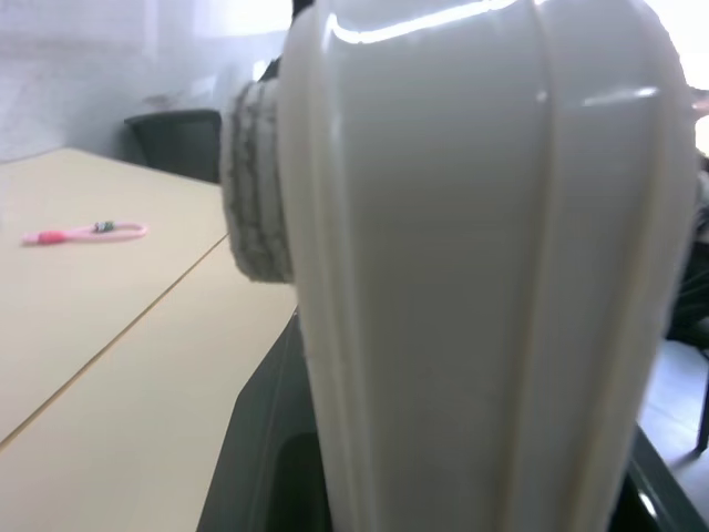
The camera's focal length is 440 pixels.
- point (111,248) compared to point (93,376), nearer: point (93,376)
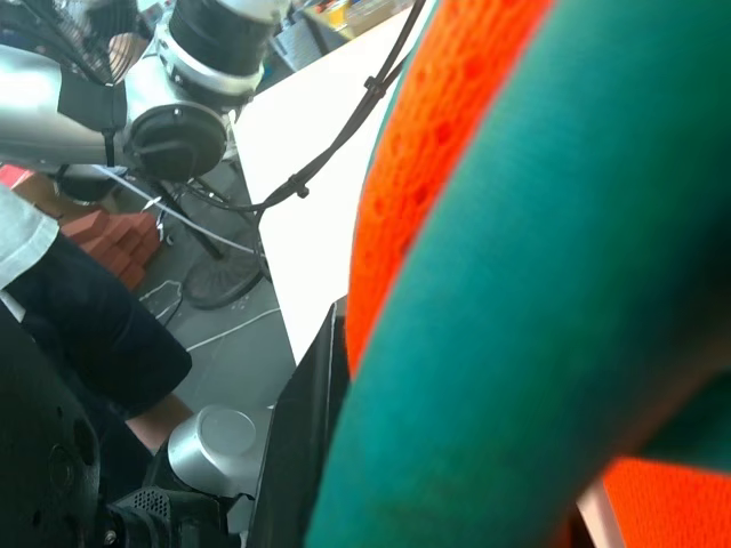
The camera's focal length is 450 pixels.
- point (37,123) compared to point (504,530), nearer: point (504,530)
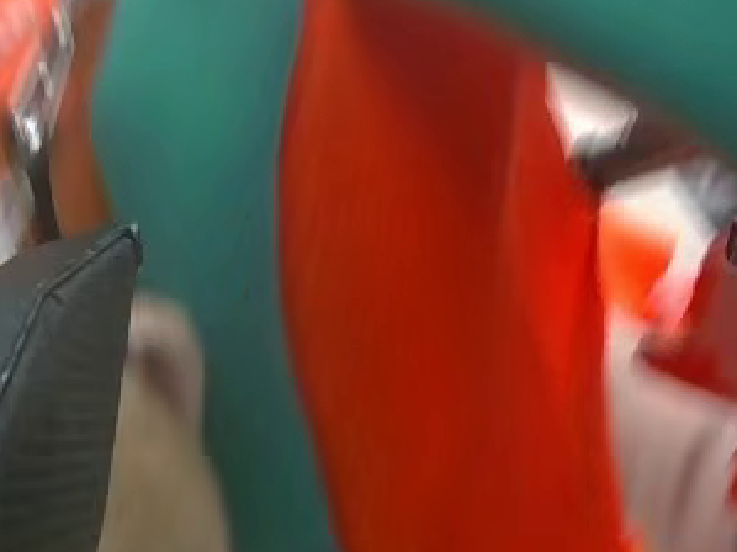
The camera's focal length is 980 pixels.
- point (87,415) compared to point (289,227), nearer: point (87,415)
